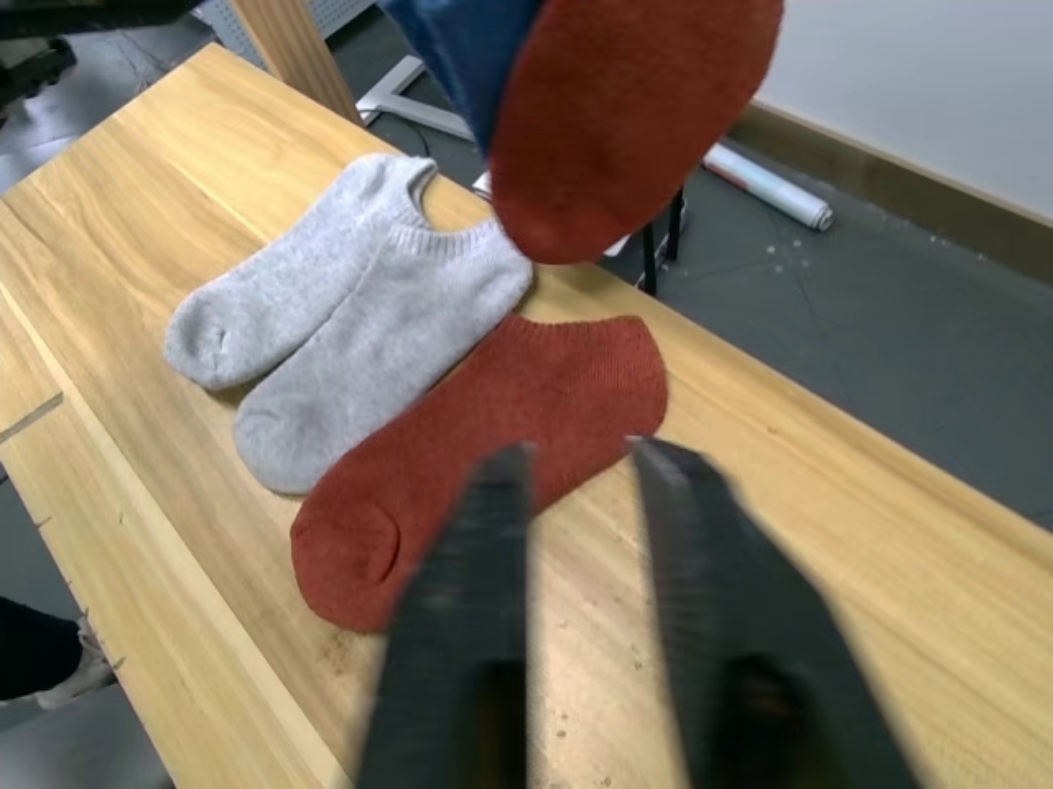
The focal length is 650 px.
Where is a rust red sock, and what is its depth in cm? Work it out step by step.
Pixel: (568, 387)
Edges: (298, 578), (645, 329)
Span in pixels = √((645 - 298)² + (578 - 329)²) = 427 px
Actual span ≈ 19.5 cm
Depth = focal length × actual span / span in pixels = 650 × 19.5 / 427 = 29.7 cm
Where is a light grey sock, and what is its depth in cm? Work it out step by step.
Pixel: (239, 324)
Edges: (181, 372), (434, 165)
Span in pixels = √((434 - 181)² + (372 - 165)²) = 327 px
Actual span ≈ 19.1 cm
Depth = focal length × actual span / span in pixels = 650 × 19.1 / 327 = 38.0 cm
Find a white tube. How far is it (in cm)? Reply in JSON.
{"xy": [813, 212], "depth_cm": 106.4}
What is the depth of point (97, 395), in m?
0.364
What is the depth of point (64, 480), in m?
0.342
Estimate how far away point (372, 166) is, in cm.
39.3
